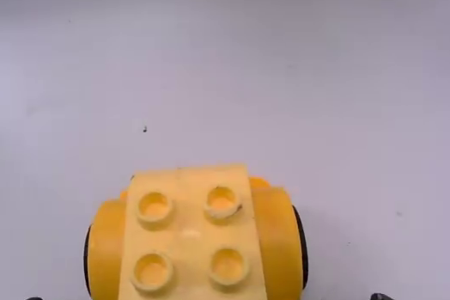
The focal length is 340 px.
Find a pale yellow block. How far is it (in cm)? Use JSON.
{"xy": [177, 298], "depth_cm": 7.0}
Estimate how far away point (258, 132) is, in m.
0.148
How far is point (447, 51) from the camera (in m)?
0.173
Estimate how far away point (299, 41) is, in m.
0.186
